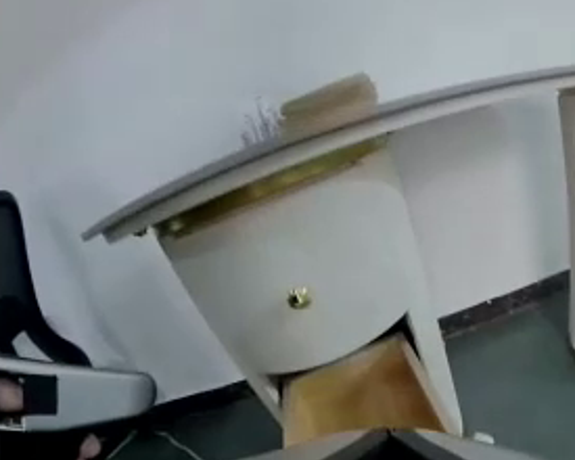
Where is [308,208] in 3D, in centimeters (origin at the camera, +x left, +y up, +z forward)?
(-2.2, 2.4, 34.8)

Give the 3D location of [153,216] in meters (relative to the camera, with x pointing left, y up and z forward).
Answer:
(0.125, 0.014, 0.306)

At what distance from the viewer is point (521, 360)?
657 millimetres

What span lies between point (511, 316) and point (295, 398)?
782mm

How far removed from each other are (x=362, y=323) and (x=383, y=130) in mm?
238

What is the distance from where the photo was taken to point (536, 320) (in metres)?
0.74

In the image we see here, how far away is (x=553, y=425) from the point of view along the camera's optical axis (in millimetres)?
457

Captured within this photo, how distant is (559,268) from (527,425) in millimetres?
573

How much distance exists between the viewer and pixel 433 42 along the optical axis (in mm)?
677

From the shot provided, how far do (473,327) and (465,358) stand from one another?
0.14 meters

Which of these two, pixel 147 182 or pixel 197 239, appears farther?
pixel 147 182

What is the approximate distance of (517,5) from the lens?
1.963 feet

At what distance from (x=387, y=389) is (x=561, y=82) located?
52.8 centimetres

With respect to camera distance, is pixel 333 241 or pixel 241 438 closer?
pixel 333 241

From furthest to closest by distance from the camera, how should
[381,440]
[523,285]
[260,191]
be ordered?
[523,285], [260,191], [381,440]

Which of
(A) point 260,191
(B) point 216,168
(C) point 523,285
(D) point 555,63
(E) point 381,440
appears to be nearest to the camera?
(E) point 381,440

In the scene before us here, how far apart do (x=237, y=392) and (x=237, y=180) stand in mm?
1031

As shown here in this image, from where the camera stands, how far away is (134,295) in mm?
1008

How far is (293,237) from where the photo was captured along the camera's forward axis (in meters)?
0.35

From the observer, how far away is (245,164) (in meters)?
0.27

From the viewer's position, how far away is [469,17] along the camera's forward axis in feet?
2.10

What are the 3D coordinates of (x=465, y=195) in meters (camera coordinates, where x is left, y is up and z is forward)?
(-0.479, 0.108, 0.776)

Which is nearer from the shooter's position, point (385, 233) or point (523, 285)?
point (385, 233)
